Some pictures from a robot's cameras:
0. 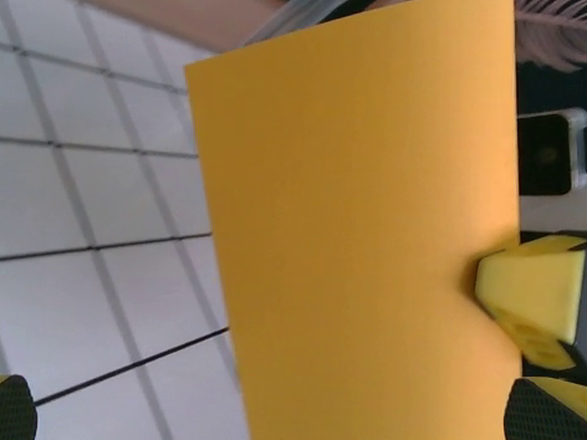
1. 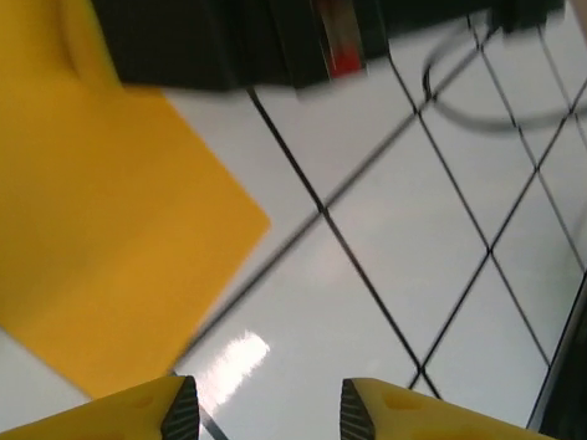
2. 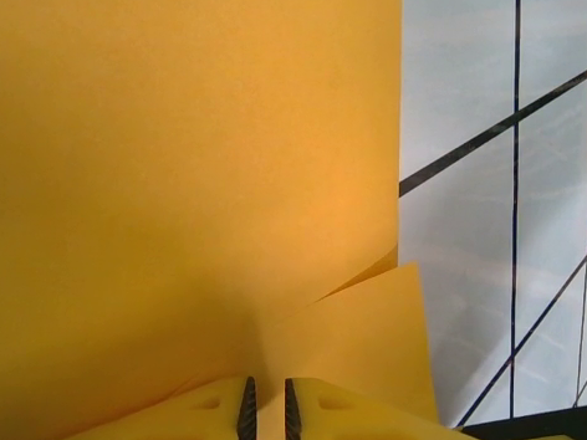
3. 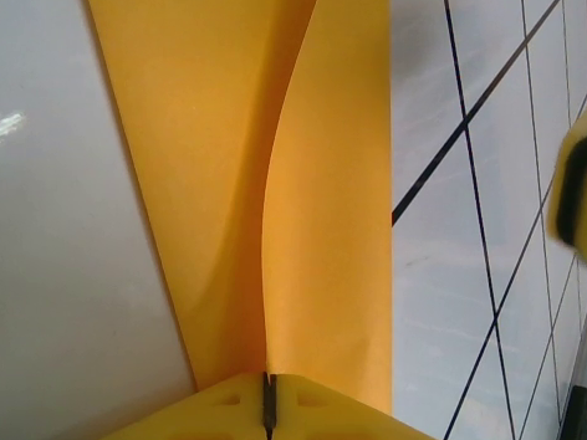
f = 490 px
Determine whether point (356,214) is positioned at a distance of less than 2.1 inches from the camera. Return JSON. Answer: {"answer": false}
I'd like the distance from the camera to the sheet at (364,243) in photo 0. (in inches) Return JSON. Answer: {"answer_in": 7.0}
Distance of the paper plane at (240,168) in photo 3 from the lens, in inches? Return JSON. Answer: {"answer_in": 3.6}
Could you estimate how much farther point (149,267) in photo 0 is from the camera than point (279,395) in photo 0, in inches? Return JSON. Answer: {"answer_in": 9.2}
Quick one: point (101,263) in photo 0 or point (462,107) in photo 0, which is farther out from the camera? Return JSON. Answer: {"answer": "point (101,263) in photo 0"}
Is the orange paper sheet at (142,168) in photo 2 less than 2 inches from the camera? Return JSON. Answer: {"answer": false}
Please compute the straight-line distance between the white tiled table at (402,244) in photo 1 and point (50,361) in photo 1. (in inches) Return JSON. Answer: {"answer_in": 7.0}
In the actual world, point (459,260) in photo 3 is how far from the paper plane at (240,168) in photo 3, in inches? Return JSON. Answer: {"answer_in": 5.1}
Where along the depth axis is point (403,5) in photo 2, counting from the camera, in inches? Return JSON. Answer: {"answer_in": 4.5}
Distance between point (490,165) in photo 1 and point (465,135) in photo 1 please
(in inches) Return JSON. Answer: {"answer_in": 1.2}
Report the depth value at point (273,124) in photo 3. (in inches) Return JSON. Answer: {"answer_in": 3.9}
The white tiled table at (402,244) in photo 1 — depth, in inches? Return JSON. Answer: {"answer_in": 10.2}
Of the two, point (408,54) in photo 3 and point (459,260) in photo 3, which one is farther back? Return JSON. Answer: {"answer": "point (459,260) in photo 3"}
